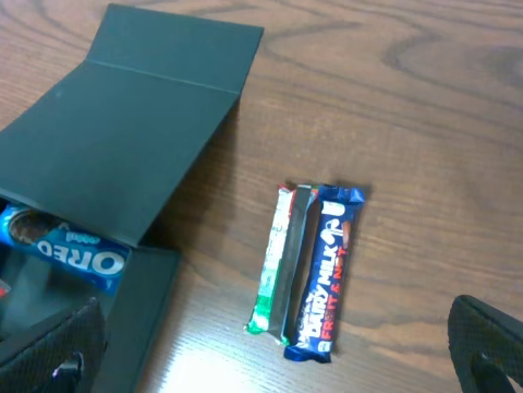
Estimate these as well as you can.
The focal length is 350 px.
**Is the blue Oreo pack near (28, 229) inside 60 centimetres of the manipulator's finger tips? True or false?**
true

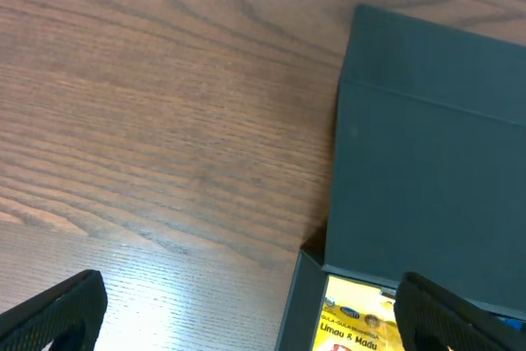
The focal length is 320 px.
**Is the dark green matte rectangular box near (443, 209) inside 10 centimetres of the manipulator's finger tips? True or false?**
false

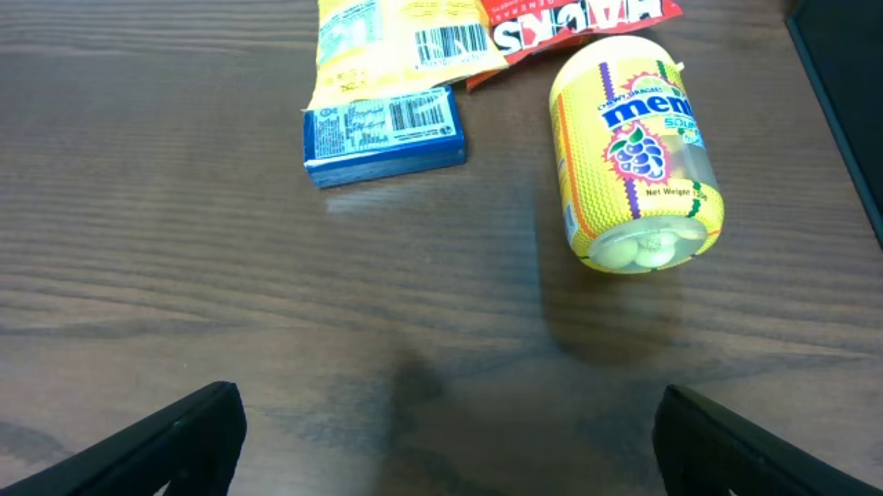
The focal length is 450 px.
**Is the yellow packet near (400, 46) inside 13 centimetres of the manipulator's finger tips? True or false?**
false

